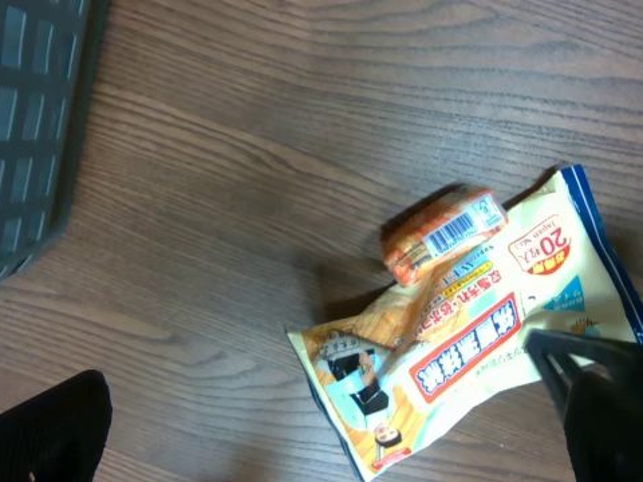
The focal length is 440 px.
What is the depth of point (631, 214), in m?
0.29
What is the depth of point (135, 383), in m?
0.34
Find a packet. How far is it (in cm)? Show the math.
Position in the image: (540, 279)
Edges: (313, 396), (615, 254)
Size in the image = √((615 − 313)² + (396 − 254)²) = 334 px
Actual size ≈ 22.2 cm
Depth = focal length × actual size ÷ size in the image = 440 × 22.2 ÷ 334 = 29.2 cm
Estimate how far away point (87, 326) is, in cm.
33.8
